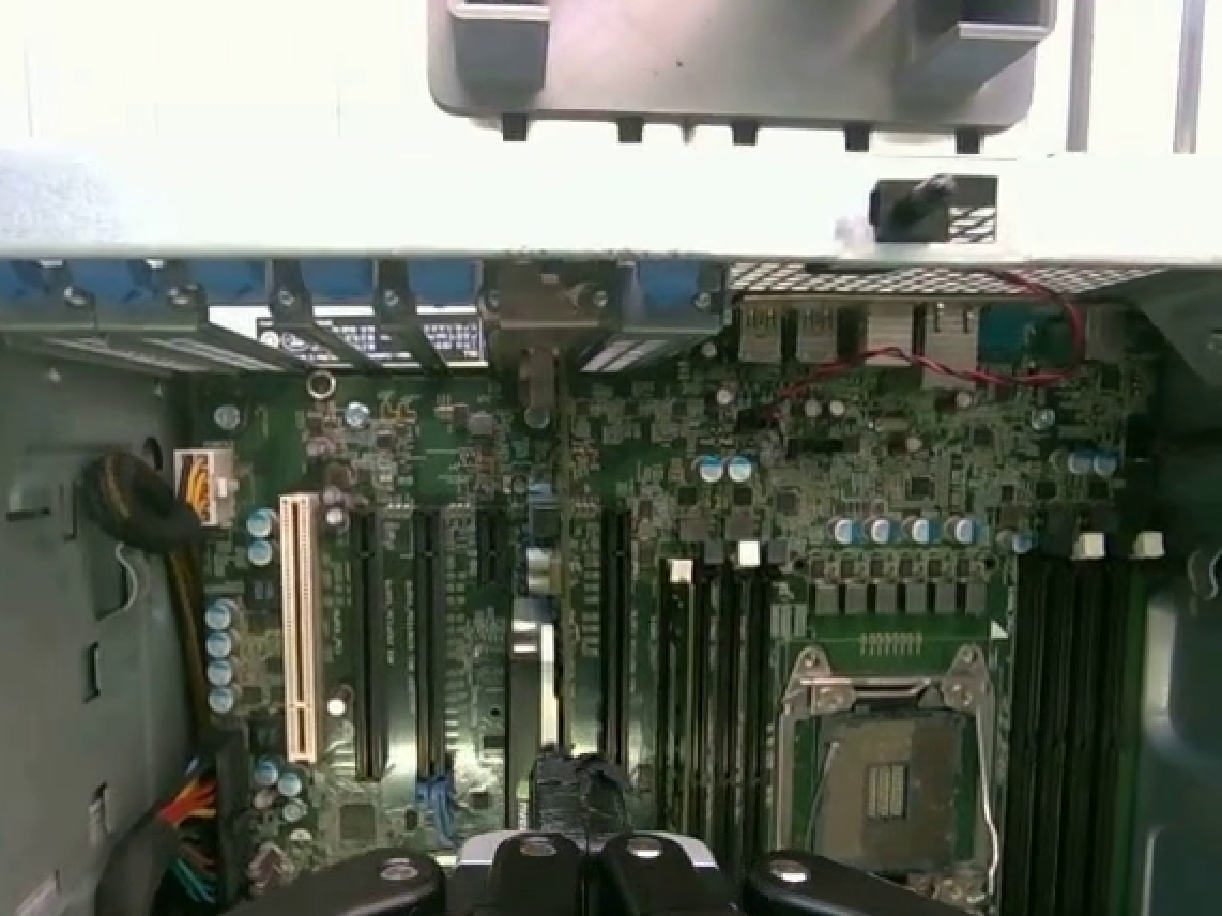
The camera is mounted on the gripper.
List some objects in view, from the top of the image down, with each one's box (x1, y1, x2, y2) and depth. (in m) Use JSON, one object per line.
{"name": "gray plastic part", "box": [428, 0, 1055, 131], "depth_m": 0.266}
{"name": "green motherboard", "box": [186, 308, 1154, 912], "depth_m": 0.285}
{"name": "black cable bundle", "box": [79, 452, 210, 734], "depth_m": 0.211}
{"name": "red wire", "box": [161, 785, 216, 824], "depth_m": 0.245}

